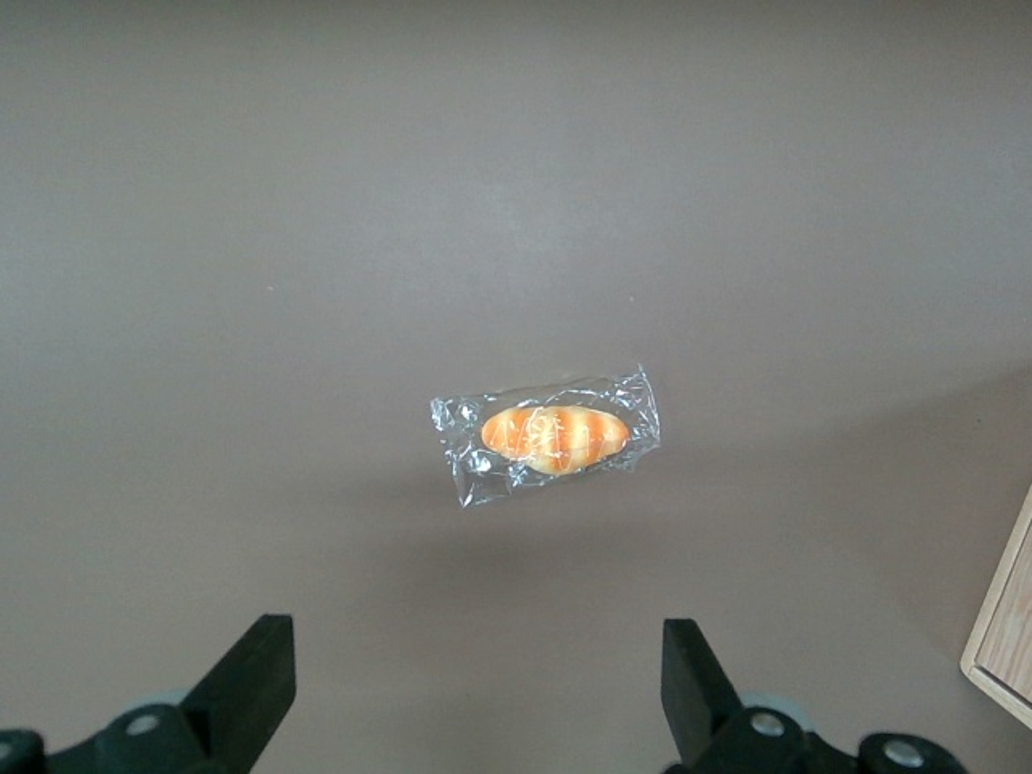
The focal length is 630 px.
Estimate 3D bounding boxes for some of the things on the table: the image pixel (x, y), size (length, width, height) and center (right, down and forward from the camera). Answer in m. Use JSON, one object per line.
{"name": "plastic wrapped bread", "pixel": [497, 445], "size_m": [0.203, 0.100, 0.029], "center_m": [0.031, 0.046, 0.572]}

